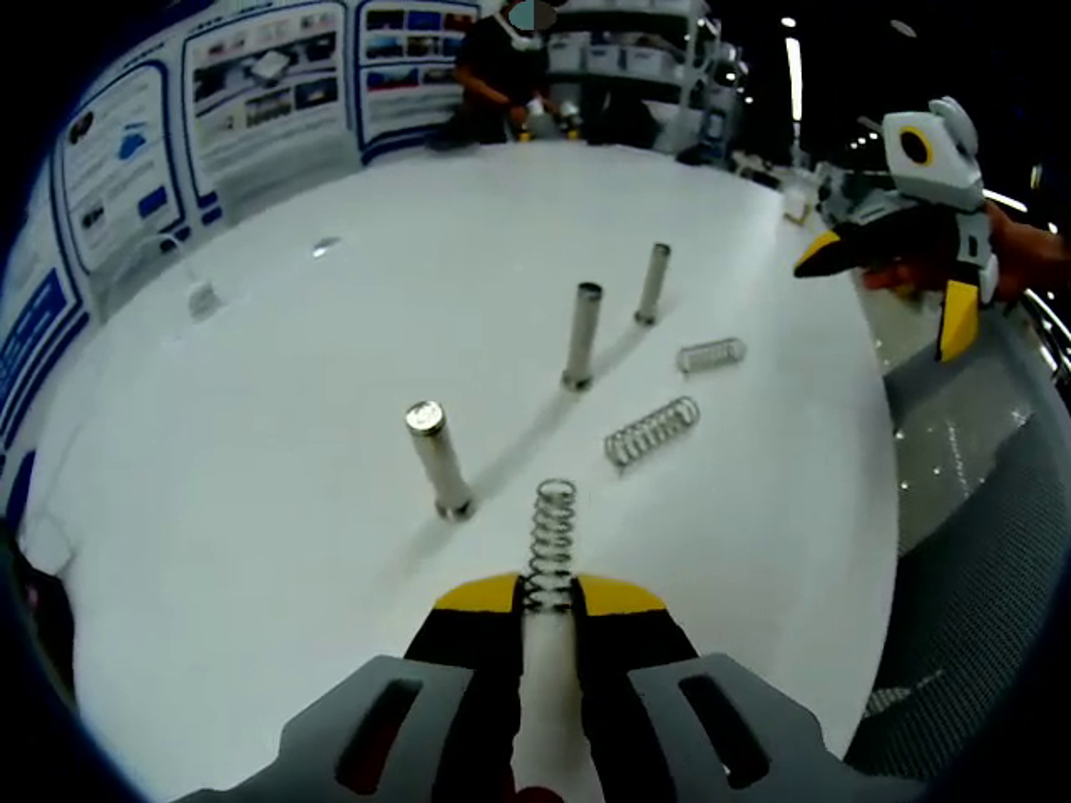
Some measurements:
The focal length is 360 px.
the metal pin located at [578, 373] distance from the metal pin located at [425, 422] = 10.2 centimetres
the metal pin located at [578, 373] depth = 18.1 centimetres
